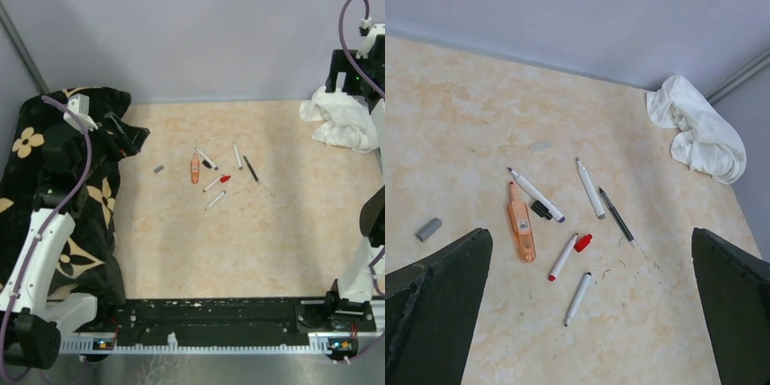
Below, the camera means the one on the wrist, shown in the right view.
Compute the distance along the gripper's forward axis from the finger tips to the thin black pen seen at x=617, y=217. Give it in centimetres. Just the number.
27
Along the approach direction, how far must the gripper still advance to reach the grey cap seen at x=428, y=230, in centimetres? Just the number.
14
What's the distance from my viewpoint to the purple-tipped white pen seen at x=536, y=195, in centimetres? Just the number.
51
By how much, and which way, is the thin black pen seen at x=617, y=217 off to the side of the gripper, in centimetres? Just the number. Count right as positive.
4
What distance lies between the red cap seen at x=583, y=242 and the tips of the gripper, in centimetres? Just the number.
37
Under 100 centimeters from my fingertips to the grey-tipped pen seen at x=591, y=188?
Yes.
